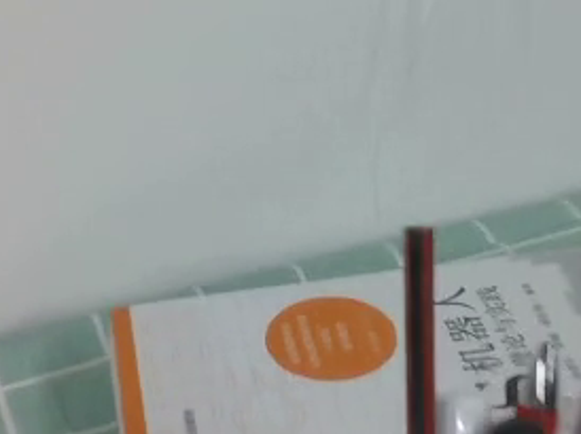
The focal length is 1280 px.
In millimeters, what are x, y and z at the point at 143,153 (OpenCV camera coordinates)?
(-65, -28, 569)

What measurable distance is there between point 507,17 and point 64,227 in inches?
8.95

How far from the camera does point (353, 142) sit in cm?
60.9

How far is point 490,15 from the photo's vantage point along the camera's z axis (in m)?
0.598

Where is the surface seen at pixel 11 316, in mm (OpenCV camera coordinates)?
(-128, 46, 594)

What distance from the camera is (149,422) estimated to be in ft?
1.693

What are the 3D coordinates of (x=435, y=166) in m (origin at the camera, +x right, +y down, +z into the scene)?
(0.072, -0.025, 0.636)

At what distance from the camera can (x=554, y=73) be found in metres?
0.634

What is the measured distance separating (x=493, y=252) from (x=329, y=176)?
0.092m

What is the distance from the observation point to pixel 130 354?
55.4cm

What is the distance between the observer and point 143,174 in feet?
1.888

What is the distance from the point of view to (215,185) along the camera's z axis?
593 mm

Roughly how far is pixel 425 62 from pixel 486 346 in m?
0.137

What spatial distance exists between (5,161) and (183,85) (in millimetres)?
82

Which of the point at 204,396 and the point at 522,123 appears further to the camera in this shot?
the point at 522,123

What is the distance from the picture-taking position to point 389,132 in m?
0.613

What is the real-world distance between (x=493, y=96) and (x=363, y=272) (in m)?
0.107

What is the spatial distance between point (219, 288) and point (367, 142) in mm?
100

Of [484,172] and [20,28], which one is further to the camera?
[484,172]

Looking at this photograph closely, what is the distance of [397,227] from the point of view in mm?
644
